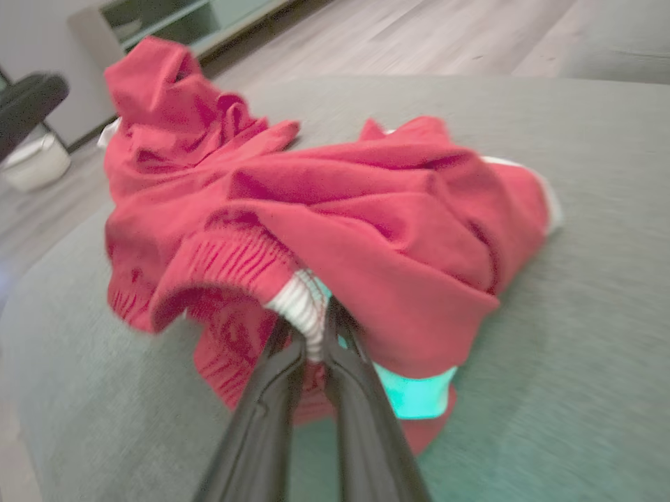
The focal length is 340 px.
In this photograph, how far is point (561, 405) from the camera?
4.77 inches

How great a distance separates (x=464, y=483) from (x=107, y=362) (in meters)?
0.217

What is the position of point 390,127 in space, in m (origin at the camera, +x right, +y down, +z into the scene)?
(0.044, -0.099, 0.291)

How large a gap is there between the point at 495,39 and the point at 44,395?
1.544m

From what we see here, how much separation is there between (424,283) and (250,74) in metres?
1.954

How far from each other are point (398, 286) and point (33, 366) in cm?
30.1

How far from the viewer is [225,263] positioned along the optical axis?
92 millimetres

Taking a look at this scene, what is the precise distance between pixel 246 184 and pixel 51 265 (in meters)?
0.332

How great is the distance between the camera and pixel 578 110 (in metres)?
0.244

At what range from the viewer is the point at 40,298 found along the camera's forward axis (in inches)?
11.59

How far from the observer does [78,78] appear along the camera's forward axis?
5.619 ft

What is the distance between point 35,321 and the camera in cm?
27.4

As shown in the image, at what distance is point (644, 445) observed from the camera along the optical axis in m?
0.107

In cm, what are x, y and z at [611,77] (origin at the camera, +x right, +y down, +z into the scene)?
(28.9, -18.2, 38.3)

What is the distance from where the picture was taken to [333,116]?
0.339 metres

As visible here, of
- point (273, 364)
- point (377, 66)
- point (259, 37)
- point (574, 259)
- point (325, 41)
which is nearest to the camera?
point (273, 364)

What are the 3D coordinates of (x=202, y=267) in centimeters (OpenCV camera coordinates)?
(-3.7, 0.5, 9.5)

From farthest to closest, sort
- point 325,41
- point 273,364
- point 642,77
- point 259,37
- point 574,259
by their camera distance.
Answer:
point 259,37 → point 325,41 → point 642,77 → point 574,259 → point 273,364

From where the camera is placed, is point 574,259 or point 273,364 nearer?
point 273,364

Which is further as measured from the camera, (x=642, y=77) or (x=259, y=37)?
(x=259, y=37)

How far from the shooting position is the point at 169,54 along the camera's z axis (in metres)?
0.320

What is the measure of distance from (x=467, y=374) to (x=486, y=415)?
0.64 inches
